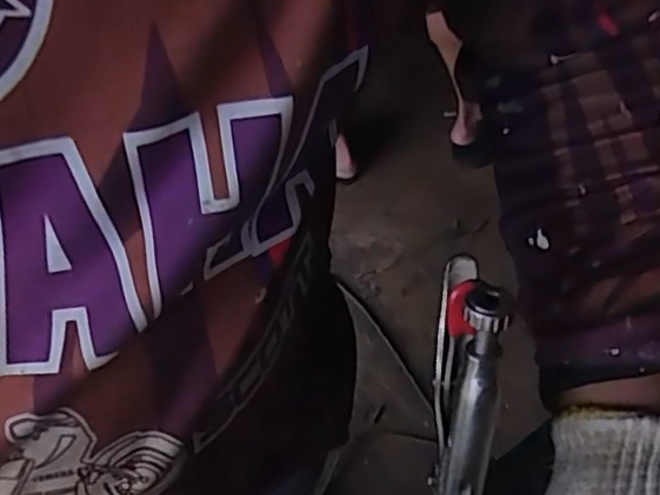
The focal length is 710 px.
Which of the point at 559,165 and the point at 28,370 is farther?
the point at 559,165

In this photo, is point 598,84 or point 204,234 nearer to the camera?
point 204,234

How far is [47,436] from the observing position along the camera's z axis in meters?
0.240

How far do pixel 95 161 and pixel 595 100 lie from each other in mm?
210

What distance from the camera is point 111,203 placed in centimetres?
21.4

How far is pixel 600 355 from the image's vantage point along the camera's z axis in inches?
11.11

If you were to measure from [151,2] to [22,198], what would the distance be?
7.0cm

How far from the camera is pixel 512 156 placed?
1.113 feet

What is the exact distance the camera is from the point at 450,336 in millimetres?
262

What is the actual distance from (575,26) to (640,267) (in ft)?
0.332

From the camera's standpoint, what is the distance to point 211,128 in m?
0.213

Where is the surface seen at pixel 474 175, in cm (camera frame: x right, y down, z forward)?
(32.0, -15.8, 159.9)

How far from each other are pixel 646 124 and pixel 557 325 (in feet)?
0.298

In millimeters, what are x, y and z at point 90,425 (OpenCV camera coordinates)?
(-85, 63, 245)

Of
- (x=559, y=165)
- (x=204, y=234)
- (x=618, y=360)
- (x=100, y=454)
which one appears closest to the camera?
(x=204, y=234)

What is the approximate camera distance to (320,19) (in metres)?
0.202

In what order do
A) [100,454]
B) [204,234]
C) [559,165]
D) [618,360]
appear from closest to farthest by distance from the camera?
[204,234] → [100,454] → [618,360] → [559,165]

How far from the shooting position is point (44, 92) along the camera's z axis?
18.9 cm

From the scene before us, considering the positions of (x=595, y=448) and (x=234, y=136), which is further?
(x=595, y=448)

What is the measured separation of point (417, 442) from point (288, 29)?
3.758ft

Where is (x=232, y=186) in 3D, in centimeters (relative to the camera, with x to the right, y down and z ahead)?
(-3.0, -1.9, 21.8)

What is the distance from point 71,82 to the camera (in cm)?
19.0

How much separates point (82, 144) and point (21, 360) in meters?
0.078
